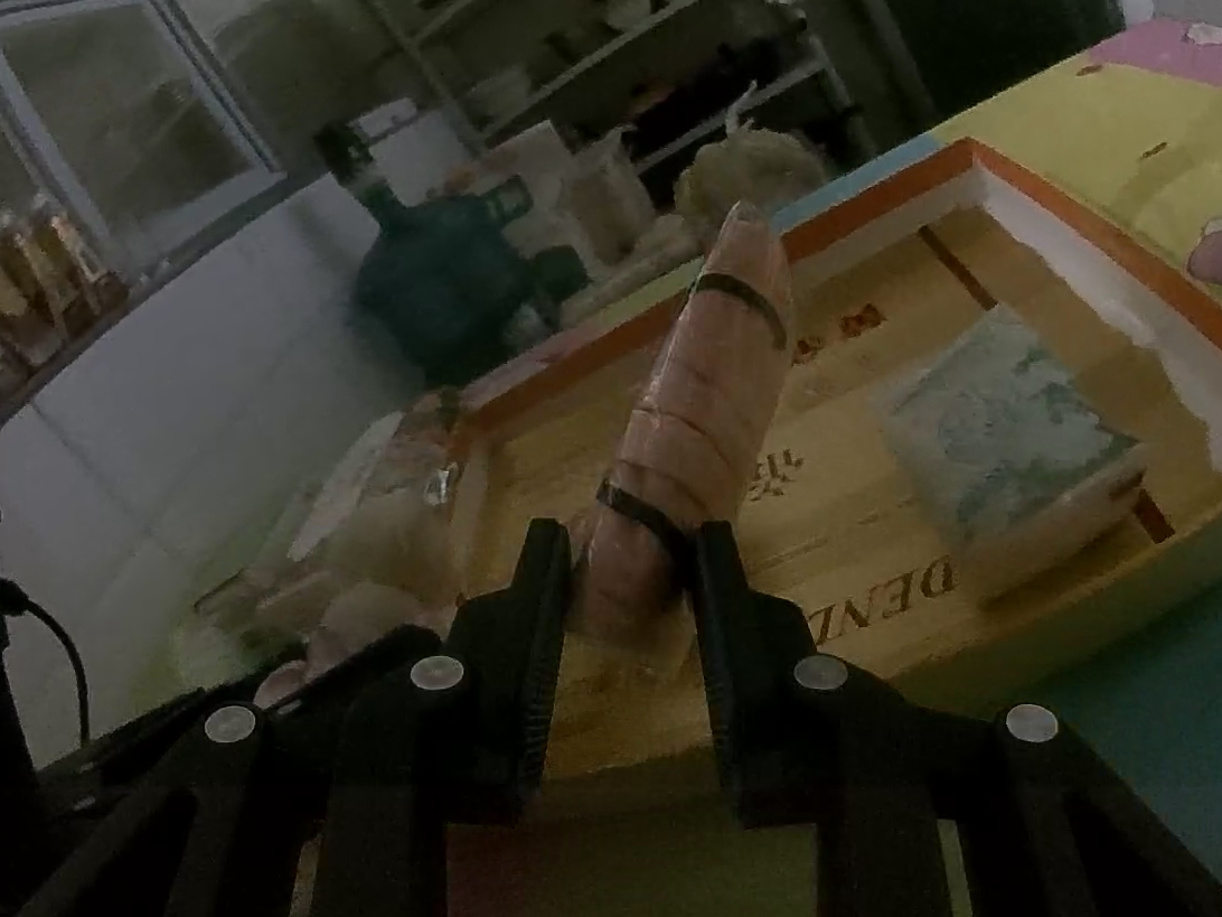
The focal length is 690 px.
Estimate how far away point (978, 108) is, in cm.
38.7
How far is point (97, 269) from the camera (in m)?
0.625
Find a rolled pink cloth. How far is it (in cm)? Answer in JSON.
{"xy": [707, 402], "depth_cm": 12.6}
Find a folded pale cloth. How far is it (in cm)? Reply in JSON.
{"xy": [1009, 447], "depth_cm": 14.8}
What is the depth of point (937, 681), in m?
0.118
